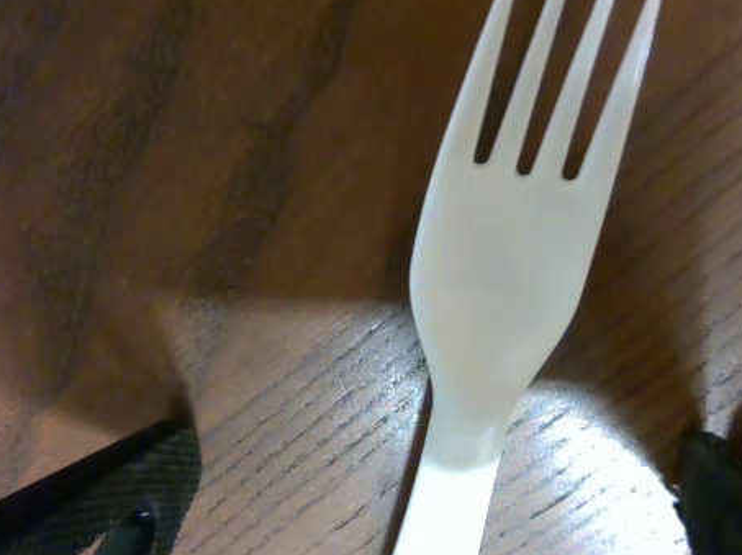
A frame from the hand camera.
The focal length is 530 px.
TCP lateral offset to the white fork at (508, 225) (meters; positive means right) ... 0.01
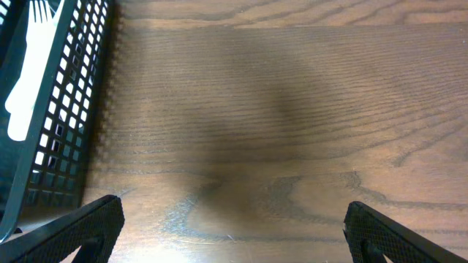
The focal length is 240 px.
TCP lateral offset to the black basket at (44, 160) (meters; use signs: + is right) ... -0.14
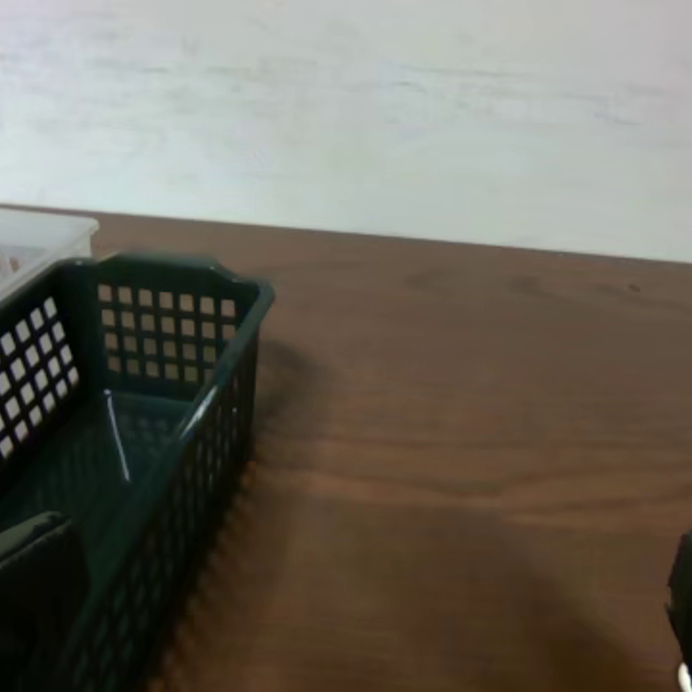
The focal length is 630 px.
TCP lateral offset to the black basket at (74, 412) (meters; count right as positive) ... -0.18
